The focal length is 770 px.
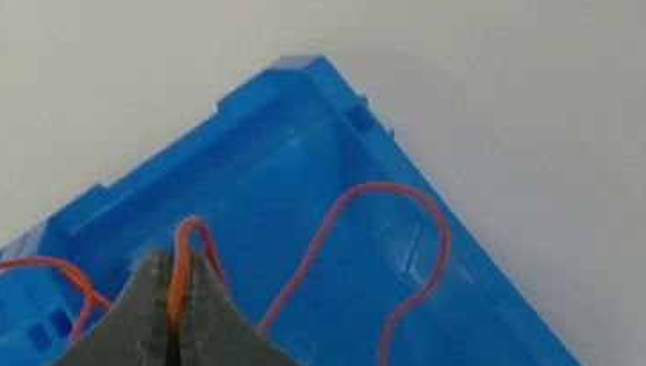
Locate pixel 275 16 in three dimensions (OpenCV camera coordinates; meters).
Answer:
(-0.029, -0.097, 0.451)

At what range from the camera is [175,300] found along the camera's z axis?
11.2 cm

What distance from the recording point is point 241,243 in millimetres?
406

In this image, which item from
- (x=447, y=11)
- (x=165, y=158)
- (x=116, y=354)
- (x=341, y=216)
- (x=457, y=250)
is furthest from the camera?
(x=447, y=11)

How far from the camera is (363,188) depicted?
366mm

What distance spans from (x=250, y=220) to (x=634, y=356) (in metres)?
0.191

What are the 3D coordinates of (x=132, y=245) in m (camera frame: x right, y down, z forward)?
(-0.103, 0.034, 0.404)

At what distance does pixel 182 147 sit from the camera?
0.374 m

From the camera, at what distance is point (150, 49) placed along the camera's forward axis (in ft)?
1.471

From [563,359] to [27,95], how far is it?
0.325 meters

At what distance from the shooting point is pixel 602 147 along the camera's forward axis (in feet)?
1.369

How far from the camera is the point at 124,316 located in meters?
0.104

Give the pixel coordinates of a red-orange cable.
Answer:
[447,241]

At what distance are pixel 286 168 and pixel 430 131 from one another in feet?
0.258

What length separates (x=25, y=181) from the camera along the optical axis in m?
0.426

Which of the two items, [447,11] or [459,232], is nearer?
[459,232]

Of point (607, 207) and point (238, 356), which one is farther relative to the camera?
point (607, 207)

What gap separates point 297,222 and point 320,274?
0.097ft
